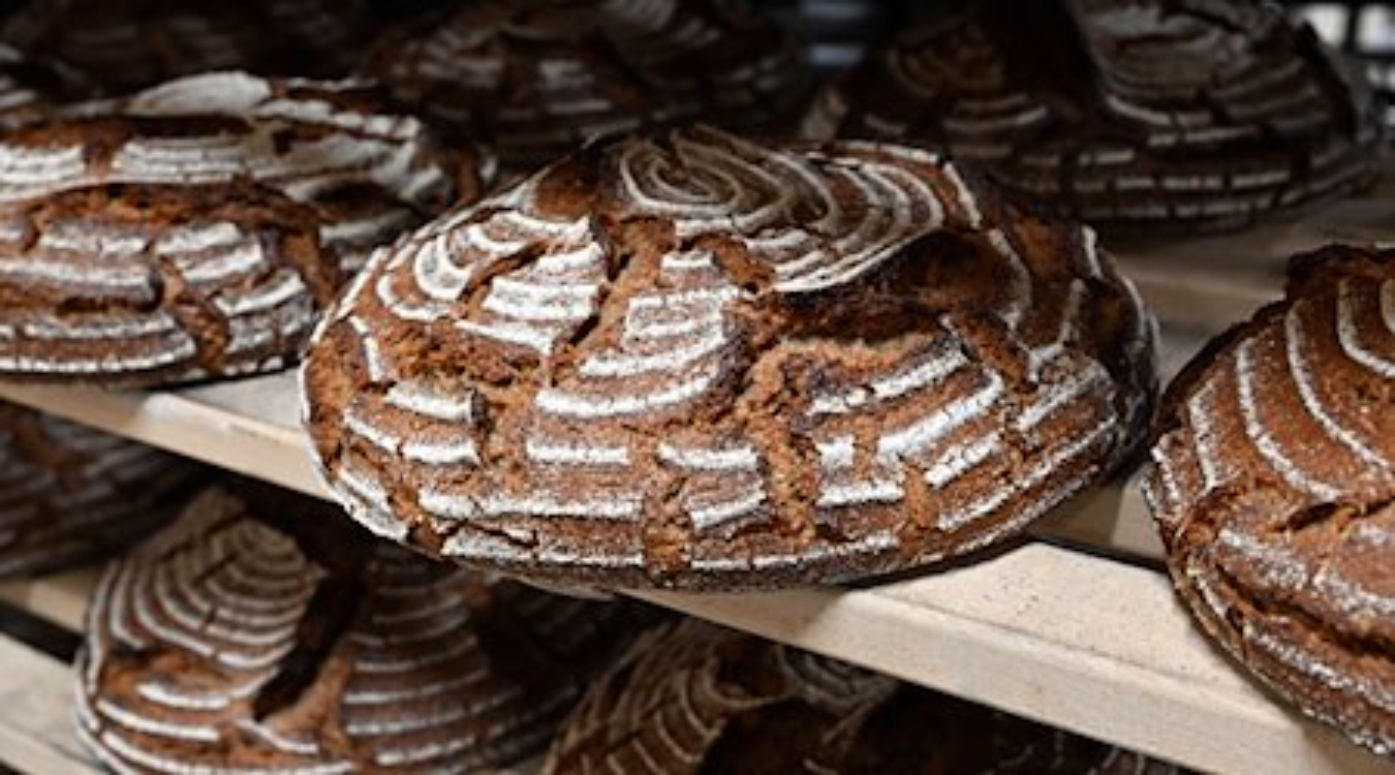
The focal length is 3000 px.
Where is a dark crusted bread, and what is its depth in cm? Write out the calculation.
Location: (726, 370)
Opposite edges: (305, 389), (1148, 345)
Apparent size = √((1148 - 305)² + (389 - 345)²) = 844 px
Real size ≈ 26.0 cm
Depth = focal length · real size / apparent size = 3000 · 26.0 / 844 = 92.4 cm
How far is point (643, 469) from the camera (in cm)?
89.8
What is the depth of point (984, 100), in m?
1.163
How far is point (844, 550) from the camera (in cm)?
89.6
